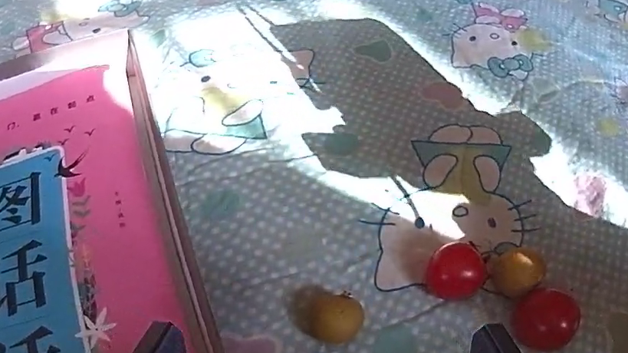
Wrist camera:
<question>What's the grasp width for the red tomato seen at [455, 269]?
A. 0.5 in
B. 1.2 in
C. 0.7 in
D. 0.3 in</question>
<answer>B. 1.2 in</answer>
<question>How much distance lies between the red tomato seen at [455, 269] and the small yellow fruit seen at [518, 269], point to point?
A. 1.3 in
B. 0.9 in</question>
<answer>A. 1.3 in</answer>
